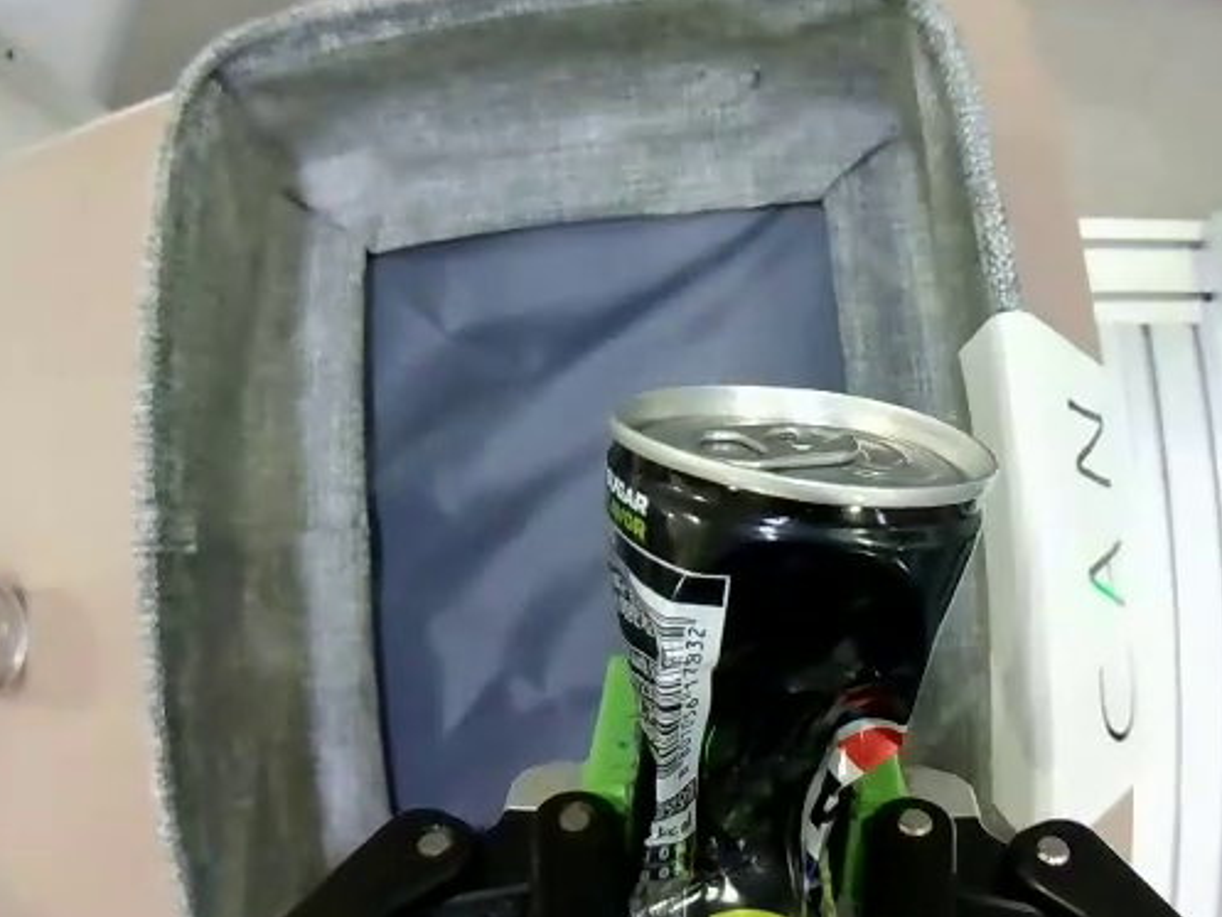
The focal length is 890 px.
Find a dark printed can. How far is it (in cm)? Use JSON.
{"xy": [797, 527], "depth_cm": 10.3}
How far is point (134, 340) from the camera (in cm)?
33.0
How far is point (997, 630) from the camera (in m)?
0.217
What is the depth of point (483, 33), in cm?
23.3
